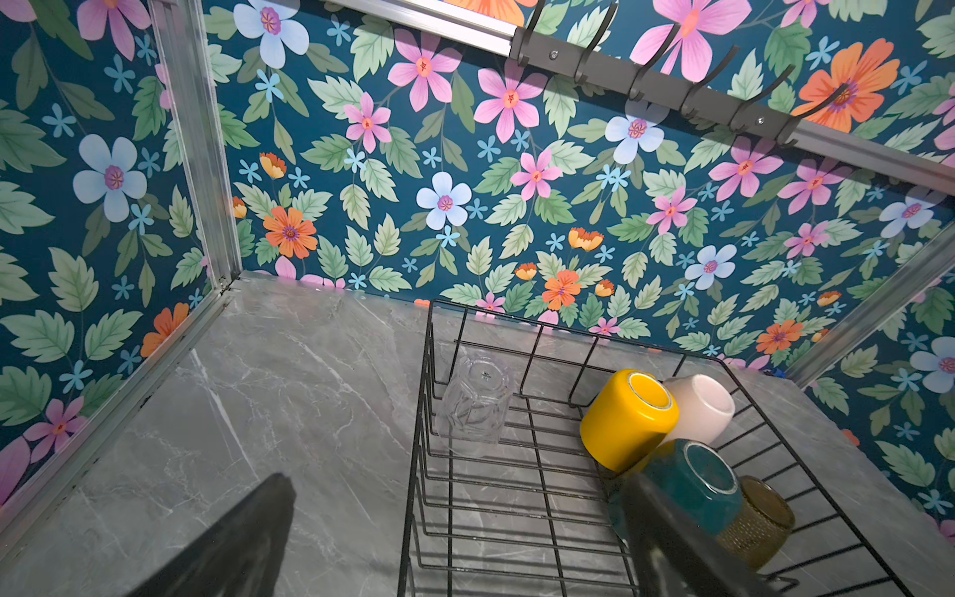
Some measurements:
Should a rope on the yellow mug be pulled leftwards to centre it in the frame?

yes

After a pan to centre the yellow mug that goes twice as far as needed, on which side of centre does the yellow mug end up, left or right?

left

